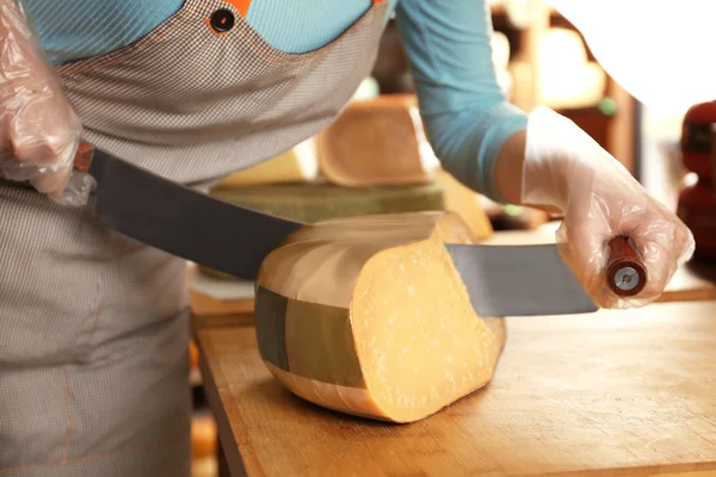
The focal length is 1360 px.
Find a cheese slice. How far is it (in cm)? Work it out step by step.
Pixel: (375, 316)
Opposite edges: (258, 285), (501, 349)
Size in pixels = √((501 - 258)² + (349 - 285)²) = 251 px
Real size ≈ 20.2 cm
Depth = focal length · real size / size in pixels = 1360 · 20.2 / 251 = 109.5 cm
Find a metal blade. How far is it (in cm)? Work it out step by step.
Pixel: (184, 220)
Opposite edges: (88, 172), (270, 251)
Size in pixels = √((270 - 88)² + (251 - 172)²) = 198 px
Real size ≈ 17.5 cm
Depth = focal length · real size / size in pixels = 1360 · 17.5 / 198 = 120.2 cm
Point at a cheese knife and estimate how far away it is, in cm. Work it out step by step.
Pixel: (260, 234)
Opposite edges: (93, 200), (637, 291)
Size in pixels = √((637 - 93)² + (291 - 200)²) = 552 px
Real size ≈ 48.4 cm
Depth = focal length · real size / size in pixels = 1360 · 48.4 / 552 = 119.2 cm
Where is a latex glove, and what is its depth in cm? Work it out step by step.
Pixel: (598, 208)
Opposite edges: (529, 119), (662, 289)
Size in pixels = √((662 - 529)² + (289 - 119)²) = 216 px
Real size ≈ 17.1 cm
Depth = focal length · real size / size in pixels = 1360 · 17.1 / 216 = 107.7 cm
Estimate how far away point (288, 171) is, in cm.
170.9
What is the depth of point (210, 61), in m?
1.129
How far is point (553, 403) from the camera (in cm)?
110.7
